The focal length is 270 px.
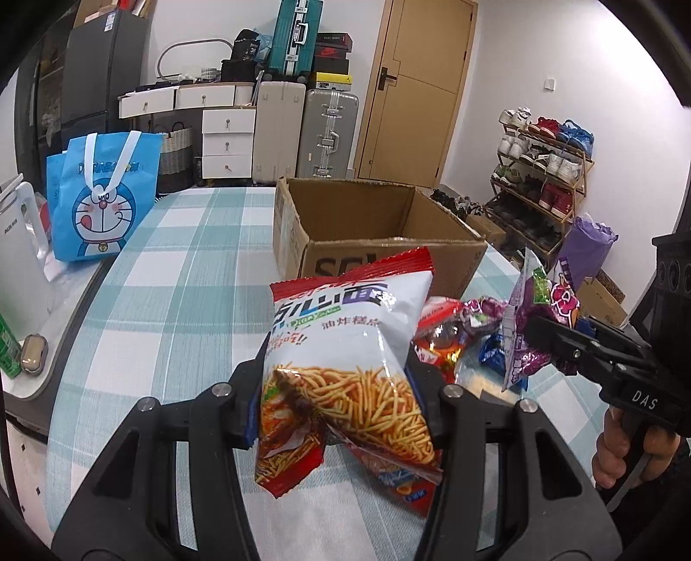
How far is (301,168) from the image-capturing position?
200.5 cm

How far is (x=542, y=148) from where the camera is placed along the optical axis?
141.4 cm

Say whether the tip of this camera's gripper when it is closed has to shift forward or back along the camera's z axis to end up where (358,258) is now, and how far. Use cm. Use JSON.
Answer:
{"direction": "forward", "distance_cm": 12.9}

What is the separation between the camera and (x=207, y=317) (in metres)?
0.303

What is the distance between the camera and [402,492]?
154 mm

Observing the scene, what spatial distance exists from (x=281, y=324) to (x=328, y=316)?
1.9cm

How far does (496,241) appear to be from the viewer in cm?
175.8

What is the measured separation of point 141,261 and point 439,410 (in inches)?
18.35

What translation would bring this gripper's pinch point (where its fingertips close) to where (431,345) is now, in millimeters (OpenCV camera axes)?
(104, 47, 143)

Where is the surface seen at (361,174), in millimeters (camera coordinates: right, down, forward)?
(249, -997, 2637)

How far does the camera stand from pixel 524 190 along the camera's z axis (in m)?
1.621

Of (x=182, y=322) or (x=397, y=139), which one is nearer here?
(x=182, y=322)

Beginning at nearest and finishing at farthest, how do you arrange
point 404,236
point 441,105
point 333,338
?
1. point 333,338
2. point 404,236
3. point 441,105

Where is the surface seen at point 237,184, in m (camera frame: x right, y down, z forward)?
(-0.840, -0.730, 2.045)

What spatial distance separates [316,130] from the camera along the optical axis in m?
1.827

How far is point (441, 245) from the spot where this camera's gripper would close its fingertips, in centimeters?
20.5

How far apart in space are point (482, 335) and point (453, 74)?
2987 millimetres

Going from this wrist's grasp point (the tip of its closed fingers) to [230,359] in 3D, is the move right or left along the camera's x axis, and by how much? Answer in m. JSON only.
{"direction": "left", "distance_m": 0.116}

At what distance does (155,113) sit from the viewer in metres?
1.482

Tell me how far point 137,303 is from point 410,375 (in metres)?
0.366

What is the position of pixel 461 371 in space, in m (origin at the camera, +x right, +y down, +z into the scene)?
(0.150, 0.122, 0.281)

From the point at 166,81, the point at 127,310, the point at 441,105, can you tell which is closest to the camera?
the point at 127,310

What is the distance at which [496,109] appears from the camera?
6.295 ft

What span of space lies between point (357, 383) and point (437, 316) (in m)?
0.214

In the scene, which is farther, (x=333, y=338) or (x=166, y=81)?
(x=166, y=81)

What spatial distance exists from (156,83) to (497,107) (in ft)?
10.036
